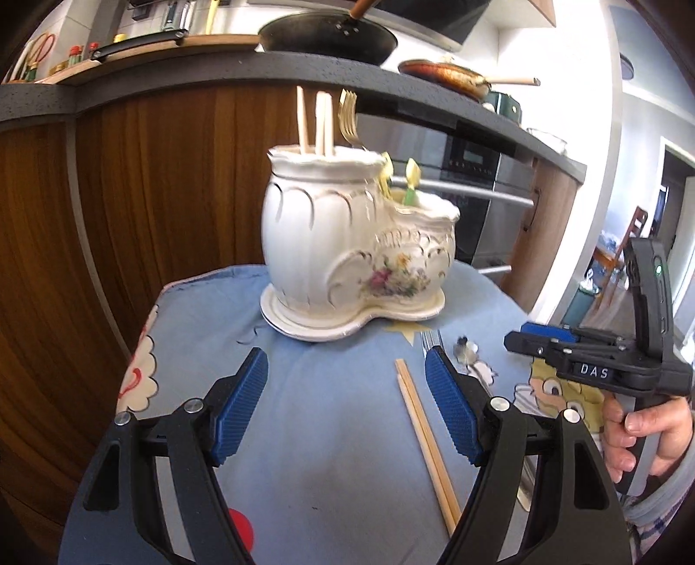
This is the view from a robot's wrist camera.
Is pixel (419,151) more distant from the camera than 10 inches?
yep

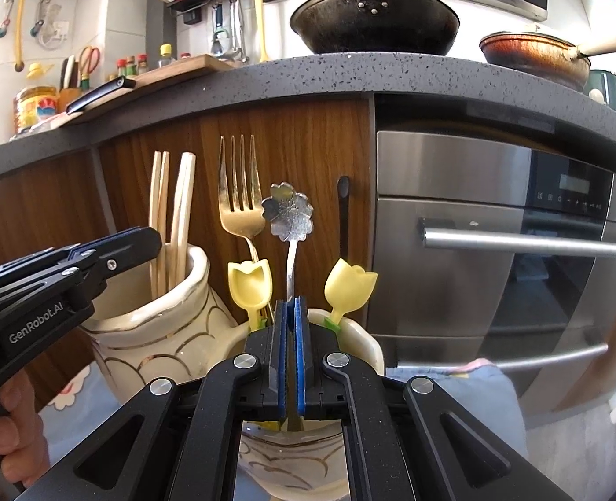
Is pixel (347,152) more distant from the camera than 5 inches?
yep

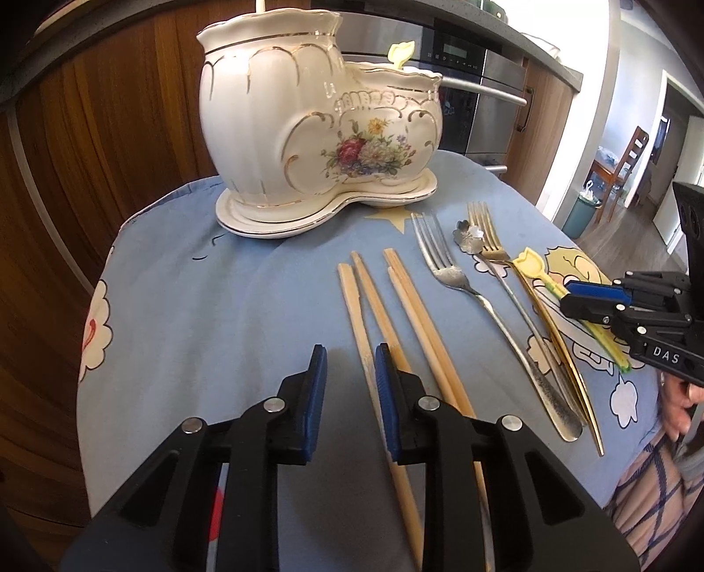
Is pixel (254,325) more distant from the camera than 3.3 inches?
yep

